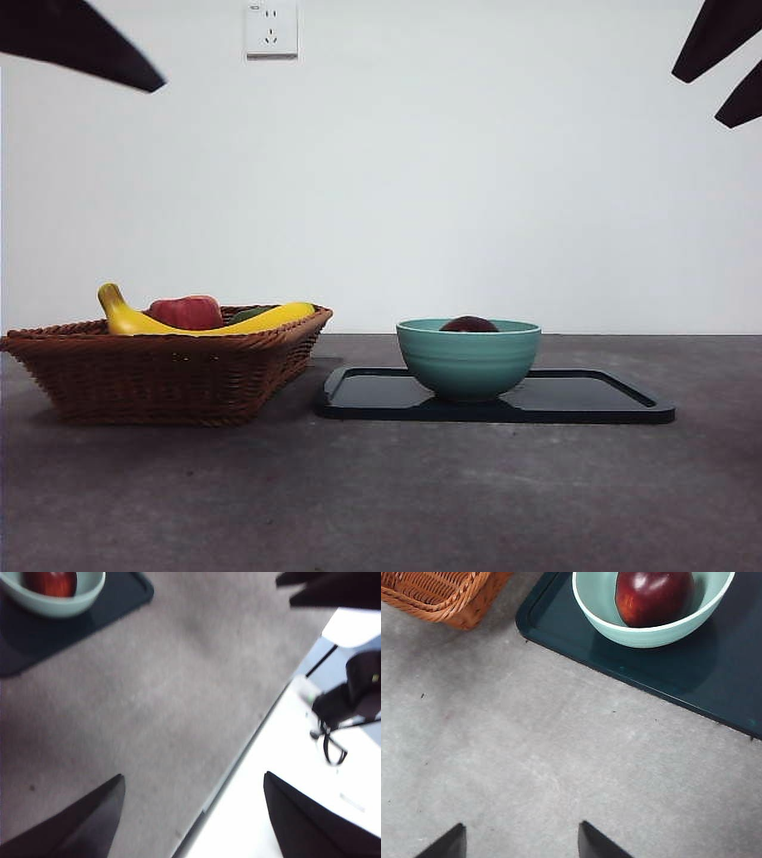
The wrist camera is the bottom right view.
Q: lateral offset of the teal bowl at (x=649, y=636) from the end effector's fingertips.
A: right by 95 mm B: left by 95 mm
A
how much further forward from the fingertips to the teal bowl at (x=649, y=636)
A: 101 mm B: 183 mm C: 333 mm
B
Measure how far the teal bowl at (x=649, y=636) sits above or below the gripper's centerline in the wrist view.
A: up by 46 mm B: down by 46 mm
A
